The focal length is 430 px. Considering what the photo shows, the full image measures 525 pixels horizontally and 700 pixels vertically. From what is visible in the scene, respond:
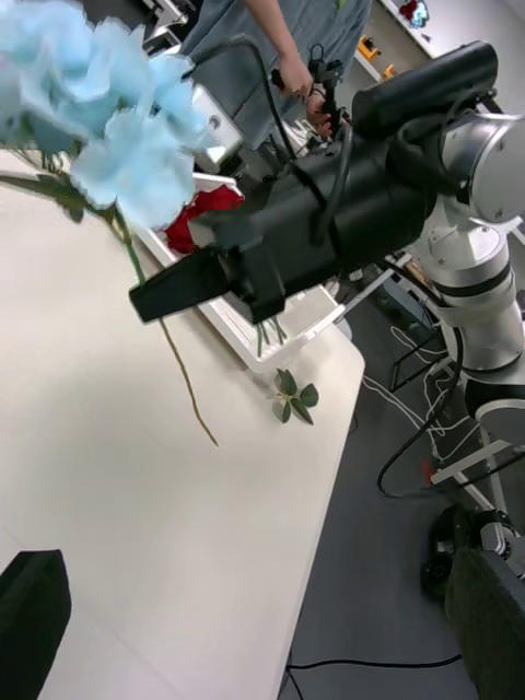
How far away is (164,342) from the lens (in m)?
0.619

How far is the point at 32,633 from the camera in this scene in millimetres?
86

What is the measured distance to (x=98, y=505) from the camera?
40.8 centimetres

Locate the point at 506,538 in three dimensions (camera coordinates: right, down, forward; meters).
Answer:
(1.235, 0.945, 2.124)

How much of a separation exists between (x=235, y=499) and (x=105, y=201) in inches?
16.69

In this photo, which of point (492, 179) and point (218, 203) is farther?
point (218, 203)

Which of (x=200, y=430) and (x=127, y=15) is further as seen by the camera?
(x=127, y=15)

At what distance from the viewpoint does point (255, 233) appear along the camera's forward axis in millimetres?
235

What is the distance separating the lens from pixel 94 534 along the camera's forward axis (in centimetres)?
38.9

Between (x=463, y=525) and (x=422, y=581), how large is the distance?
0.406 metres

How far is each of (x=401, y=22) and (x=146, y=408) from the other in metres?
5.544

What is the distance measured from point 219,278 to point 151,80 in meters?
0.127

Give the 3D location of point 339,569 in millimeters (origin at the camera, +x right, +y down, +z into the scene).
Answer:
(322, 888, 1726)

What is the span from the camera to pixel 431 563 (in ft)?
6.667

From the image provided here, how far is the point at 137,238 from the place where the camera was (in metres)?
0.740

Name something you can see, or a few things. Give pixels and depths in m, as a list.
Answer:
- red flower (220,199): 0.747 m

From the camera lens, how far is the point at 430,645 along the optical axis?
180.6 cm

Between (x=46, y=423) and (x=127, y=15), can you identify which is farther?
(x=127, y=15)
